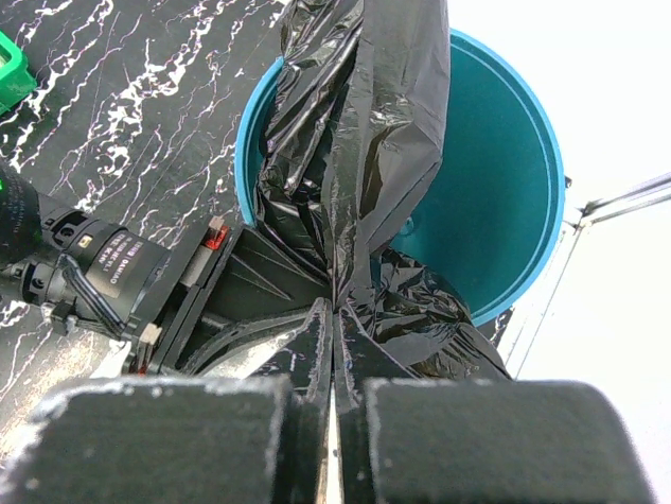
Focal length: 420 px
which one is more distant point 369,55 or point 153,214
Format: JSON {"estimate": "point 153,214"}
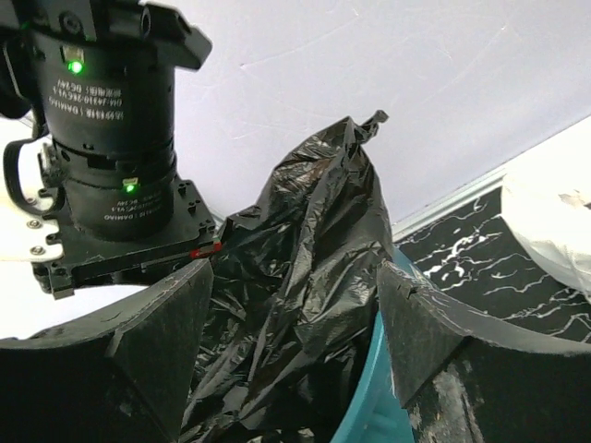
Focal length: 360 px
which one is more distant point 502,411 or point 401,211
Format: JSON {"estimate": "point 401,211"}
